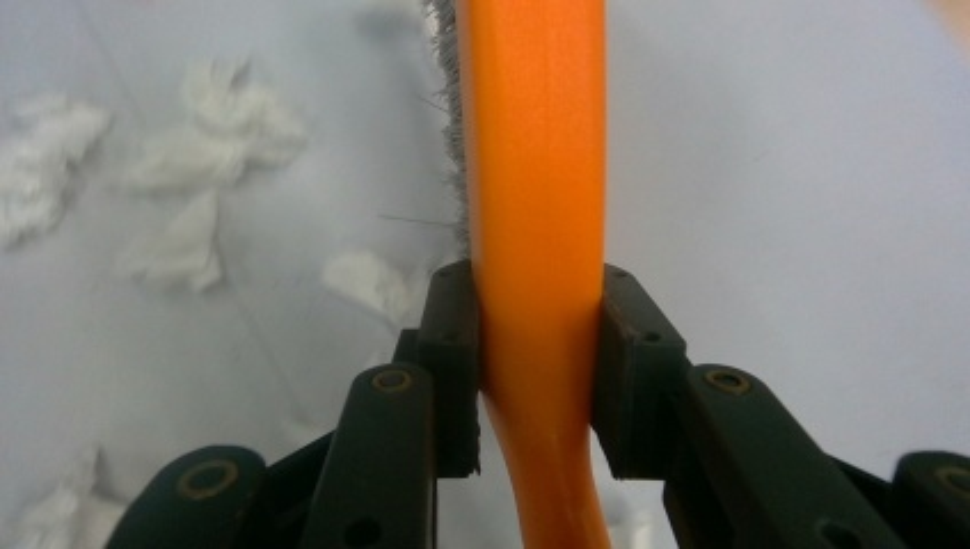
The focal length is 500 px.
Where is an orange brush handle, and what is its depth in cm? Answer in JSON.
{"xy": [529, 42], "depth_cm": 7.5}
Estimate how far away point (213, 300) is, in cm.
17.7
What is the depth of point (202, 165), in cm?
17.5
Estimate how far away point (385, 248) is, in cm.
18.2
